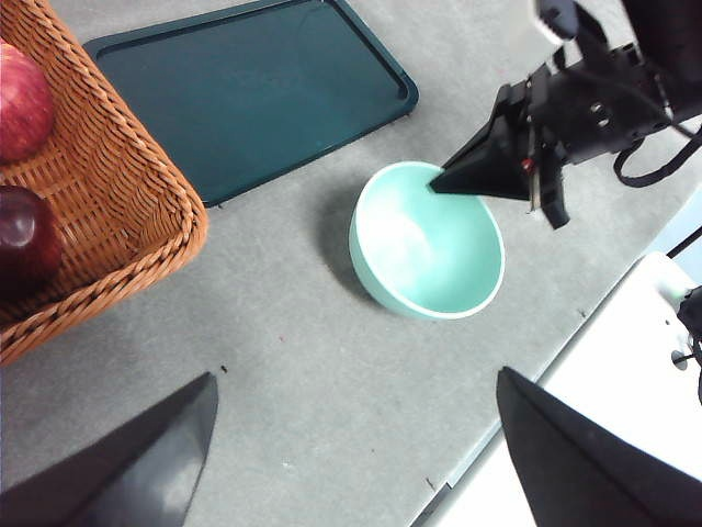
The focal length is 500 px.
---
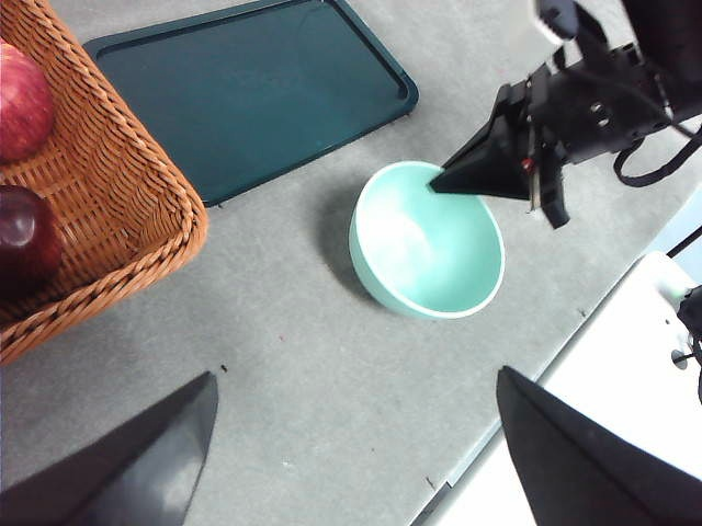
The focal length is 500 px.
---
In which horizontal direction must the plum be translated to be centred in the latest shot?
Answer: right
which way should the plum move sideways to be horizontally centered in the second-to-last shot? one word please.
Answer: right
